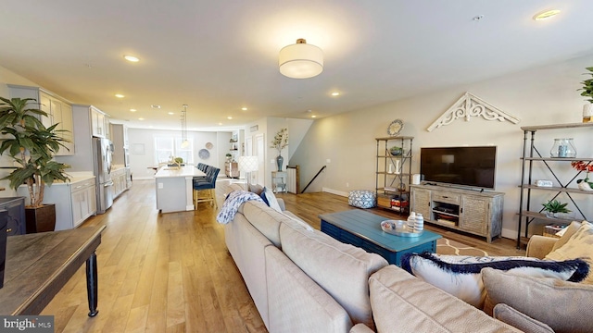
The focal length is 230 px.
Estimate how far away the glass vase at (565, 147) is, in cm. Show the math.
Edge pixels: (550, 152), (576, 152)
Physical size ≈ 34.6 cm
Size in pixels = 576 - 550 = 26 px
Distance = focal length · physical size / size in pixels = 230 · 34.6 / 26 = 306.1 cm
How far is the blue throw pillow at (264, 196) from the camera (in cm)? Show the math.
Edge pixels: (265, 186), (269, 206)
Physical size ≈ 23.7 cm
Size in pixels = √((269 - 265)² + (206 - 186)²) = 20 px
Distance = focal length · physical size / size in pixels = 230 · 23.7 / 20 = 272.6 cm
